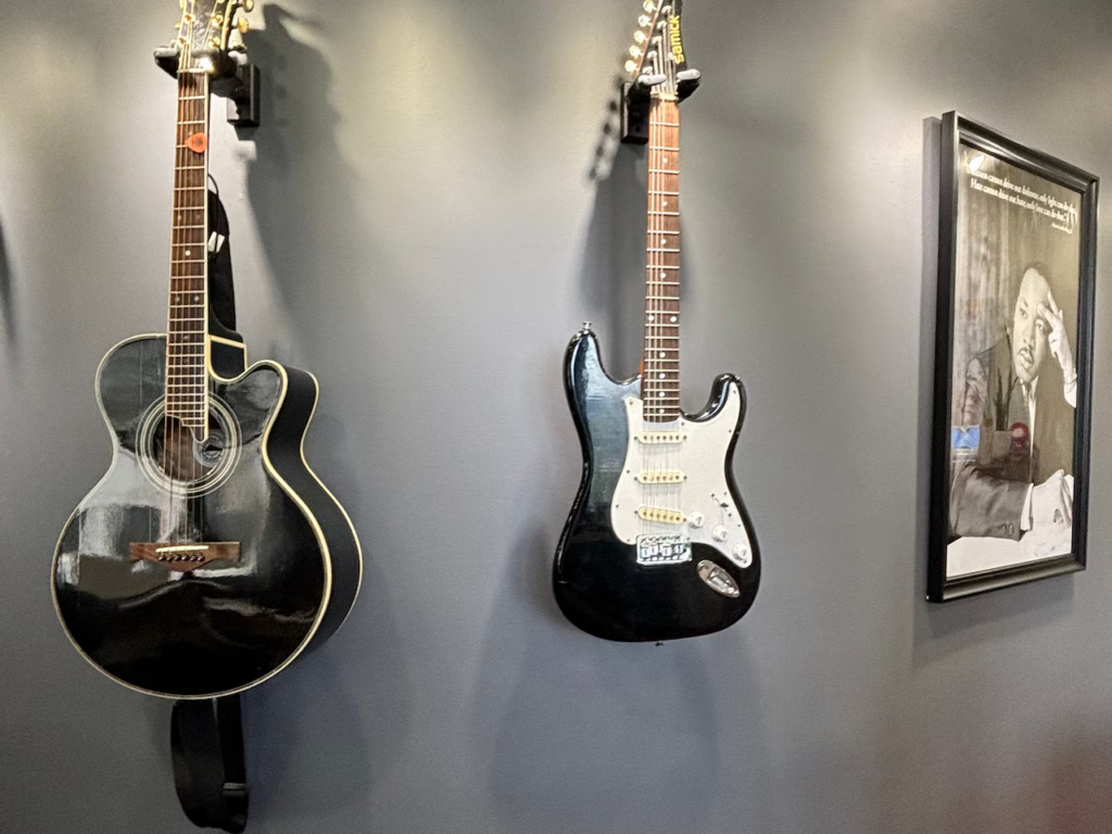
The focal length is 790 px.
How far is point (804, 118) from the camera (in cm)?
143.0
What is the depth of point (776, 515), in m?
1.422
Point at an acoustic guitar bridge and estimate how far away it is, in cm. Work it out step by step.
Location: (184, 554)
Opposite edges: (131, 554), (238, 554)
Apparent span = 238 - 131 = 107 px
Real span ≈ 14.2 cm
Distance from the camera = focal length * real span / apparent span = 790 * 14.2 / 107 = 104.8 cm
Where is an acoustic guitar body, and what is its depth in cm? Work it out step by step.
Location: (202, 536)
Opposite edges: (192, 696), (216, 376)
Apparent span = sqrt((216 - 192)^2 + (696 - 376)^2) = 321 px
Real span ≈ 42.9 cm
Distance from the camera = focal length * real span / apparent span = 790 * 42.9 / 321 = 105.6 cm
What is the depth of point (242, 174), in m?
1.221
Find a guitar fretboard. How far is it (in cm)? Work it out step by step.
Location: (189, 260)
Opposite edges: (189, 426), (192, 73)
Apparent span = sqrt((192 - 189)^2 + (426 - 73)^2) = 353 px
Real span ≈ 48.0 cm
Distance from the camera = focal length * real span / apparent span = 790 * 48.0 / 353 = 107.4 cm
